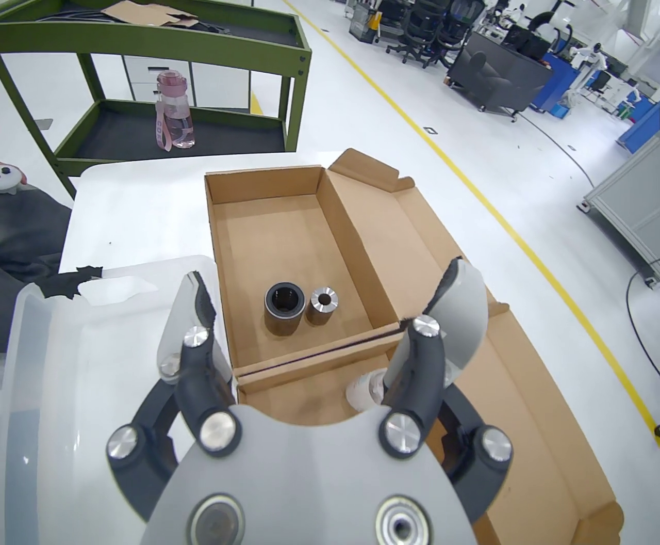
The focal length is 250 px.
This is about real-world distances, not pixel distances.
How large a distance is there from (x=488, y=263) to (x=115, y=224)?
1648 millimetres

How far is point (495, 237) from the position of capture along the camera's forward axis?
1.547m

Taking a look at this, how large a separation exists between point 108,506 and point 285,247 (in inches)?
14.96

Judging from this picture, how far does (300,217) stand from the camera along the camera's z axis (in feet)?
1.544

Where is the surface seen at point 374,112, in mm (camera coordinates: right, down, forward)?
(447, -1323, 2133)

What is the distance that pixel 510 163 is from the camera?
7.326ft

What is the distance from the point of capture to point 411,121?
2217 millimetres

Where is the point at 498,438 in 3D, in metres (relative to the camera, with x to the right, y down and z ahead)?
(0.051, 0.051, 0.068)

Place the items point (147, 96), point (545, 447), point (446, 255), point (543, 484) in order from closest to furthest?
point (543, 484)
point (545, 447)
point (446, 255)
point (147, 96)

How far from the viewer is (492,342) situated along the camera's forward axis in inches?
16.32

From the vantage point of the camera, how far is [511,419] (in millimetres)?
326

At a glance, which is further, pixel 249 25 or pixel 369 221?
pixel 249 25

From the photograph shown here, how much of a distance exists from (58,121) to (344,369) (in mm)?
2128

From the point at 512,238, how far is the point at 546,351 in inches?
30.23

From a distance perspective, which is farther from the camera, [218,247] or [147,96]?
[147,96]

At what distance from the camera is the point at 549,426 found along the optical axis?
345 millimetres

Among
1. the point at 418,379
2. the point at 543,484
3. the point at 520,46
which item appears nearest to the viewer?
the point at 418,379

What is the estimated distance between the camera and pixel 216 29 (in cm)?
59.4

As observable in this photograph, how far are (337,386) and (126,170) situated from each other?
1.792ft

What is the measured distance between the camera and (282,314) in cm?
29.8

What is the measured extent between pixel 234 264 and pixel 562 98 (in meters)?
5.749

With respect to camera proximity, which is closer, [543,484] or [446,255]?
[543,484]

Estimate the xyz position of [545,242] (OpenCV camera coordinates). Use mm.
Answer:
(1587, -141, 1665)
